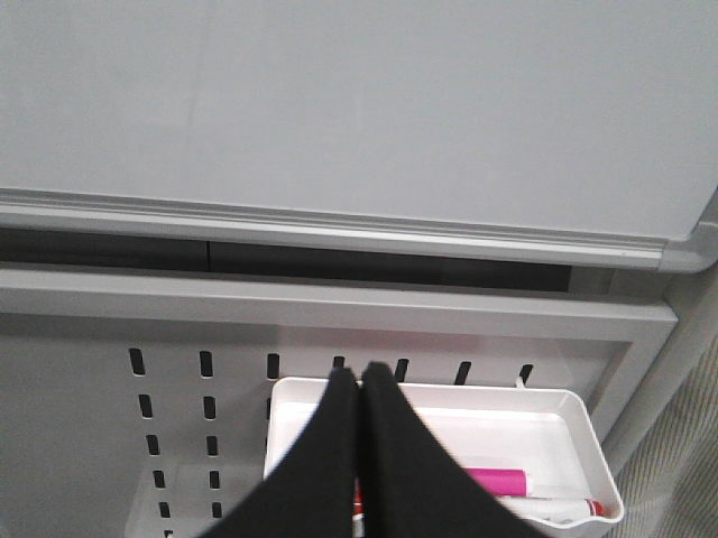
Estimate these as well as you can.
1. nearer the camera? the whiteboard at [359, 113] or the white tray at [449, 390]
The whiteboard
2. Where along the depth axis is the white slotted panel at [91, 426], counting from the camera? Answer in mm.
364 mm
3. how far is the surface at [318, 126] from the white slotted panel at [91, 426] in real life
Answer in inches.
10.4 in
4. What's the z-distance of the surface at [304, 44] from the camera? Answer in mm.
215 mm
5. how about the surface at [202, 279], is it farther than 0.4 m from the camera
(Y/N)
N
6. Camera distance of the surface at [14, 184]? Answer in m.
0.247 m
